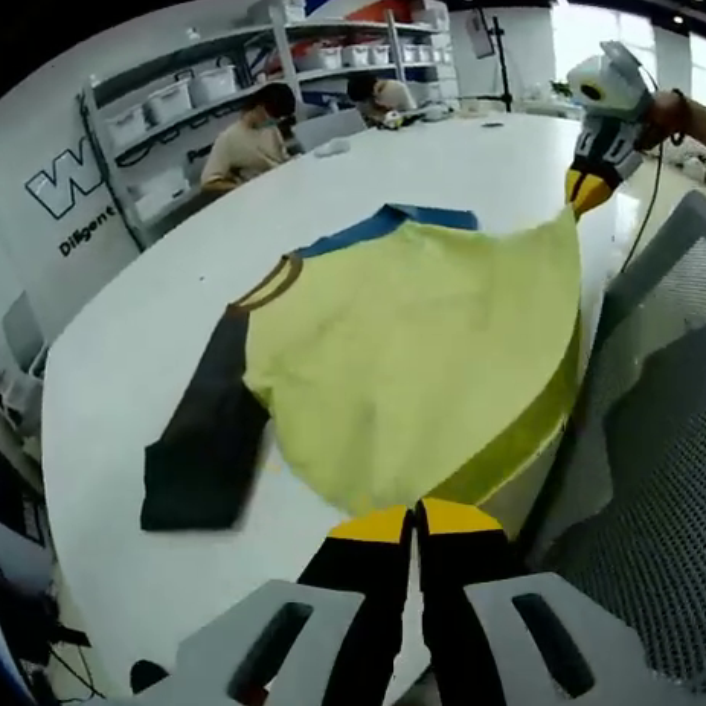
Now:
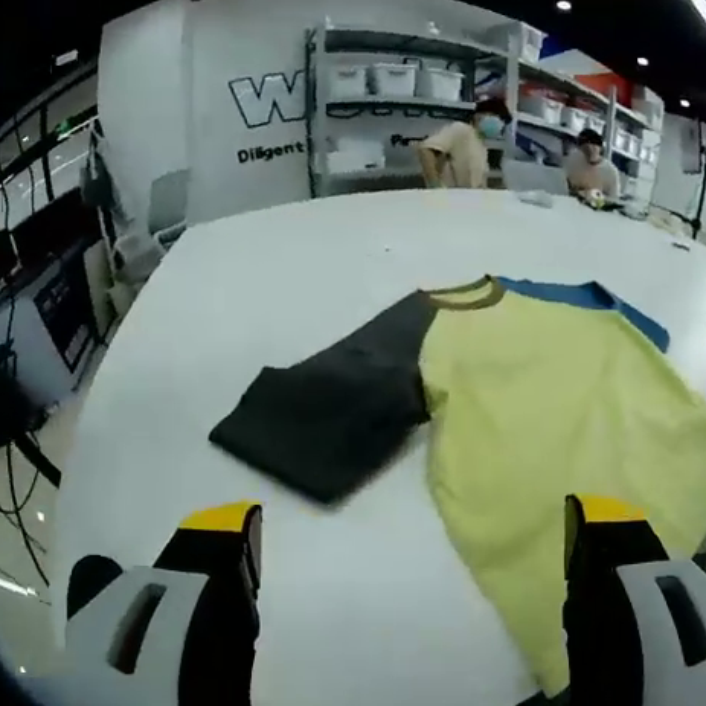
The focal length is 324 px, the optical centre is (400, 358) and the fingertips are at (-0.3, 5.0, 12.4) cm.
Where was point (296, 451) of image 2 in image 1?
[195, 499]
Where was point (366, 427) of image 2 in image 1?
[233, 449]
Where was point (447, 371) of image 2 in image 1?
[267, 366]
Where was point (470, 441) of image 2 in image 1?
[303, 414]
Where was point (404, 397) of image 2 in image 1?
[245, 408]
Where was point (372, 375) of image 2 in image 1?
[216, 405]
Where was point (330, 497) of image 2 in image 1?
[232, 520]
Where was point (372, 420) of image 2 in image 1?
[236, 440]
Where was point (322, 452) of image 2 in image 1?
[211, 488]
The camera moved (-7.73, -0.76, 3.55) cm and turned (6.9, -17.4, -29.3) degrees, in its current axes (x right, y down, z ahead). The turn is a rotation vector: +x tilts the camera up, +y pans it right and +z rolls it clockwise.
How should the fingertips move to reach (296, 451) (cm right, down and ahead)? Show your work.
Match in image 1: (195, 499)
Lens distortion: too large to triangulate
Estimated depth ≈ 22.5 cm
Right of the camera ≈ -7.7 cm
Down from the camera ≈ 6.9 cm
From the fingertips = (right, down, depth) − fingertips = (-7.7, 6.9, 22.5) − (-0.3, 5.0, 12.4) = (-7.4, 1.9, 10.1) cm
Is that point where the fingertips would close? no
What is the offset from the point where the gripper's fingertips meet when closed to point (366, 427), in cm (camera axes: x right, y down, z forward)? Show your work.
Match in image 1: (233, 449)
Lens distortion: too large to triangulate
Estimated depth ≈ 24.6 cm
Right of the camera ≈ -2.6 cm
Down from the camera ≈ 5.4 cm
From the fingertips = (right, down, depth) − fingertips = (-2.6, 5.4, 24.6) − (-0.3, 5.0, 12.4) = (-2.3, 0.4, 12.2) cm
Is that point where the fingertips would close? no
